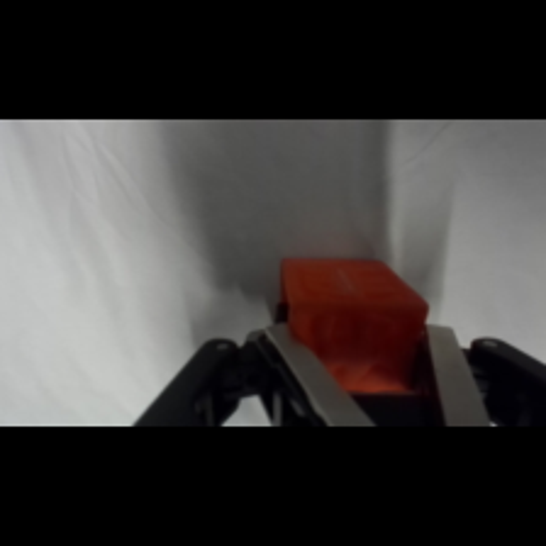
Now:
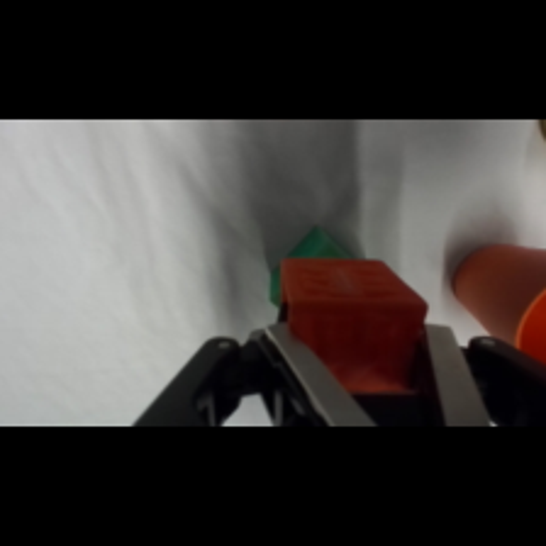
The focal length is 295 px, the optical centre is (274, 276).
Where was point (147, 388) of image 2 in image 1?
out of view
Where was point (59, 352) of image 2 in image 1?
out of view
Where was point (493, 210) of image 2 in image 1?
out of view
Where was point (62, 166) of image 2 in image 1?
[86, 378]
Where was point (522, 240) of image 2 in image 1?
out of view
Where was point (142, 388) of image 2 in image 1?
out of view
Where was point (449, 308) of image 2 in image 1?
out of view
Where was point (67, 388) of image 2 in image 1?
out of view
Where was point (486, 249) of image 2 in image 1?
out of view
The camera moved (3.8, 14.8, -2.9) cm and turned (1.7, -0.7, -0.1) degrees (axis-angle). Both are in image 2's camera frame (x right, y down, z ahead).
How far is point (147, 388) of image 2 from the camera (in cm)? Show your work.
In image 1: out of view, so can't triangulate
Estimated depth ≈ 27.3 cm
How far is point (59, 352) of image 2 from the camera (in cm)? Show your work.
In image 1: out of view, so can't triangulate
Estimated depth ≈ 26.0 cm
